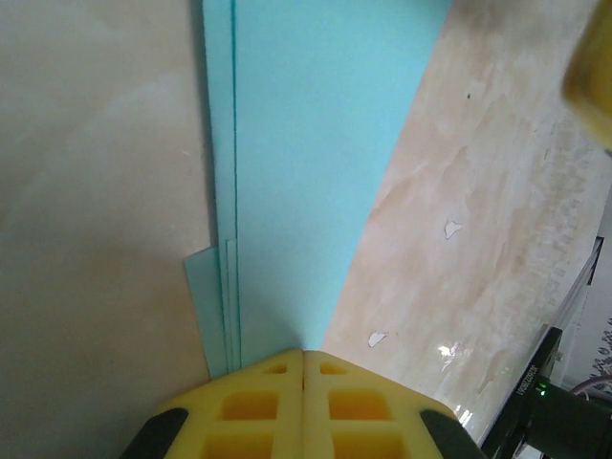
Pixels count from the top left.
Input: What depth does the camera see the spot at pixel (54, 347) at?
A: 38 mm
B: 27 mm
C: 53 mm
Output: C
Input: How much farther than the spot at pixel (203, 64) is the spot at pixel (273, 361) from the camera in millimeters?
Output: 26 mm
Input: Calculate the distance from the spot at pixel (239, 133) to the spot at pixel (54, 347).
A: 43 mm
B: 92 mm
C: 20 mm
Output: A
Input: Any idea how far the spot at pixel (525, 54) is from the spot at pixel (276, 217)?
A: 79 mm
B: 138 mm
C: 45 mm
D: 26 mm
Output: B
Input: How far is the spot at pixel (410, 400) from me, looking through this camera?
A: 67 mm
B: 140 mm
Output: A
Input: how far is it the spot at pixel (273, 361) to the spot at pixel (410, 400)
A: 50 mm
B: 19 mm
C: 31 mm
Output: C
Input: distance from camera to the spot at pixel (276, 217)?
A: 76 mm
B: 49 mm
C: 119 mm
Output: A
